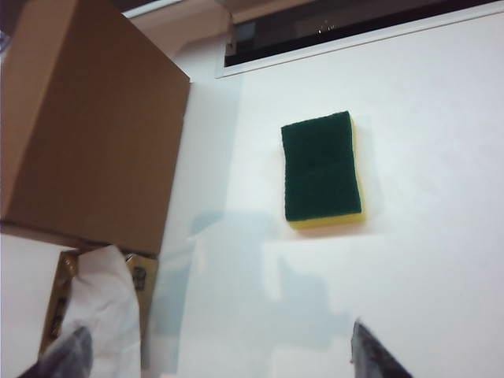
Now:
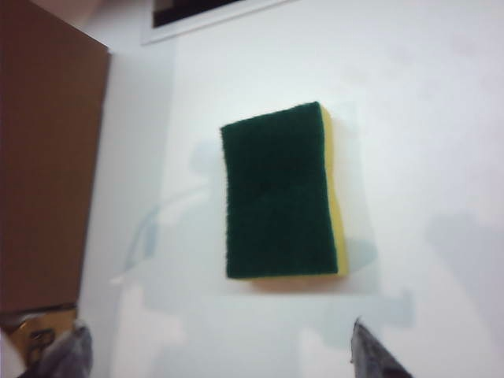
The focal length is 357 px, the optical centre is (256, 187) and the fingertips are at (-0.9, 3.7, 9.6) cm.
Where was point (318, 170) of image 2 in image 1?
[348, 153]
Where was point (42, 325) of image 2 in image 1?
[140, 264]
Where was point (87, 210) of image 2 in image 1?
[169, 189]
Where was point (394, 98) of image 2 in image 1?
[396, 112]
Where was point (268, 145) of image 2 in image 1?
[314, 137]
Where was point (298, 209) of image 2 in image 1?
[335, 176]
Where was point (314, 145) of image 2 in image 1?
[345, 137]
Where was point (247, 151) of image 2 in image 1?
[299, 142]
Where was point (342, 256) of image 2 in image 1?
[363, 205]
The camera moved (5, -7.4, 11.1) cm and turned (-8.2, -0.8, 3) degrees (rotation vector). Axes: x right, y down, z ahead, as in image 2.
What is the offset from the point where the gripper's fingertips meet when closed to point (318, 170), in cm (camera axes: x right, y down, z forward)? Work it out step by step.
Same point in image 1: (348, 153)
Lens distortion: small
Without the rotation = (348, 153) rotated by (8.2, 0.8, -3) degrees = (352, 95)
Parallax in y = 95 − 170 = -75 px
Pixels from centre = 95 − 187 = -92 px
Depth = (focal length × move down − pixels from centre × move ahead) / parallax = (357 × (-7.4) − (-92) × 11.1) / (-75) = (-2641.8 − (-1021.2)) / (-75) = -1620.6 / (-75) = 21.6 cm
Right of the camera = (x − centre x) × depth / focal length = (318 − 256) × 21.6 / 357 = 3.8 cm
Down from the camera = (y − centre y) × depth / focal length = (170 − 187) × 21.6 / 357 = -1.0 cm
Offset = (right, down, depth) − fingertips = (3.8, -1.0, 21.6) − (-0.9, 3.7, 9.6) = (4.7, -4.7, 12.0) cm
Between the fingers? no
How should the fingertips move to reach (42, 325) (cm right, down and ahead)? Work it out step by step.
Same point in image 1: (140, 264)
Lens distortion: small
Without the rotation = (140, 264) rotated by (8.2, 0.8, -3) degrees = (151, 217)
Parallax in x = 151 − 42 = 109 px
Pixels from centre = 151 − 256 = -105 px
Depth = (focal length × move right − pixels from centre × move ahead) / parallax = (357 × 5 − (-105) × 11.1) / 109 = (1785 − (-1165.5)) / 109 = 2950.5 / 109 = 27.1 cm
Right of the camera = (x − centre x) × depth / focal length = (42 − 256) × 27.1 / 357 = -16.2 cm
Down from the camera = (y − centre y) × depth / focal length = (325 − 187) × 27.1 / 357 = 10.5 cm
Offset = (right, down, depth) − fingertips = (-16.2, 10.5, 27.1) − (-0.9, 3.7, 9.6) = (-15.3, 6.8, 17.5) cm
Between the fingers? no
